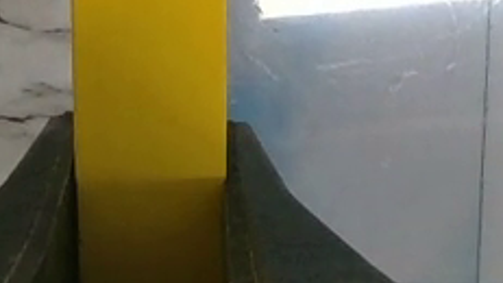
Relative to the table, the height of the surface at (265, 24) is 0.000 metres.
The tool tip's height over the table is 0.028 metres.
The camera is 0.164 metres above the table.
